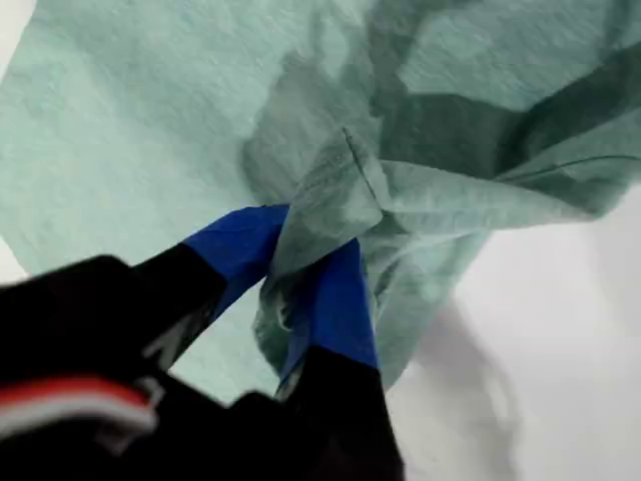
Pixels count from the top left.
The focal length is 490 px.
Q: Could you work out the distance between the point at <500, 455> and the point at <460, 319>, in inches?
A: Roughly 3 in.
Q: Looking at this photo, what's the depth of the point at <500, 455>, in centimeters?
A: Roughly 24 cm.
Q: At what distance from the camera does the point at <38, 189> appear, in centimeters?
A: 29 cm, roughly.
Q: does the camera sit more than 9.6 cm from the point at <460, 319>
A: Yes.
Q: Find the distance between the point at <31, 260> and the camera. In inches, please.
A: The depth is 12 in.
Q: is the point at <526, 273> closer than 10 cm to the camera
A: No.
